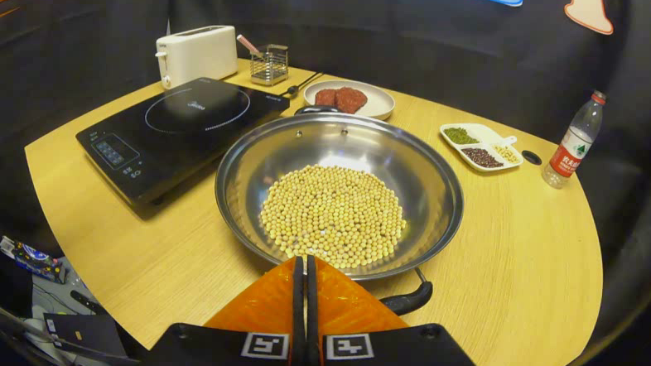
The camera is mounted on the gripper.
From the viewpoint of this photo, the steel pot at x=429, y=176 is twelve inches away.
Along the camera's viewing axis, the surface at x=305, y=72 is twenty-nine inches out.
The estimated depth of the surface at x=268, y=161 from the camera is thirteen inches.
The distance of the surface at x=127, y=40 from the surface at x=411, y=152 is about fifty-two inches.
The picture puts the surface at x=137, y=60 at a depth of thirty-five inches.
